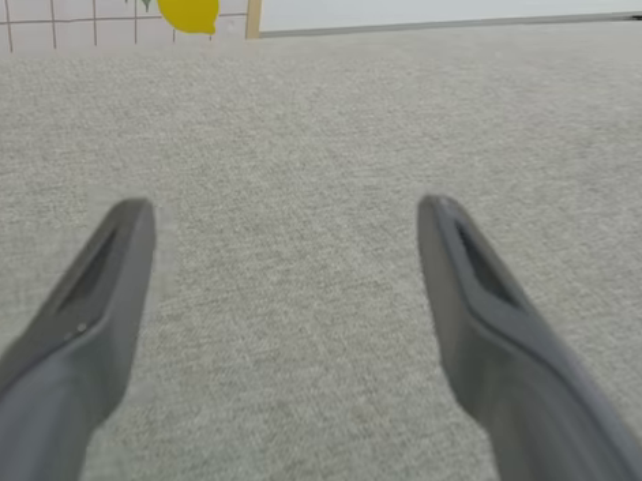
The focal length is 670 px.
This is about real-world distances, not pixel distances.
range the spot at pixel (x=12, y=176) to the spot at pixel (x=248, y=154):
76 millimeters.
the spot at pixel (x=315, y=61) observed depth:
304 millimeters.
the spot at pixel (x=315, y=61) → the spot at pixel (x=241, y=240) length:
146 millimeters.
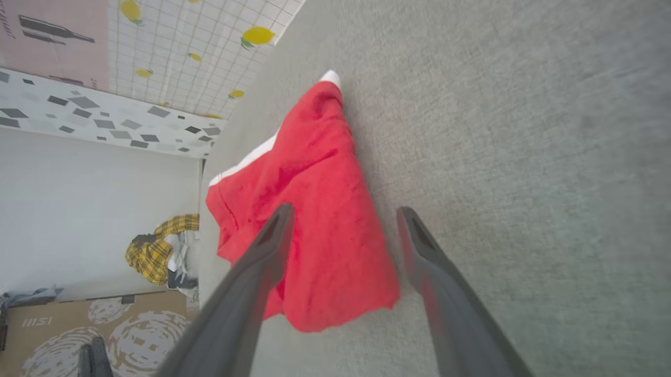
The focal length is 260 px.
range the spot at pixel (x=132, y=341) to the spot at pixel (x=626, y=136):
2022 millimeters.
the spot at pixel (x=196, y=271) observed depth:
1480 millimeters.
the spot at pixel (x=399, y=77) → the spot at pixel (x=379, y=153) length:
48 millimeters.
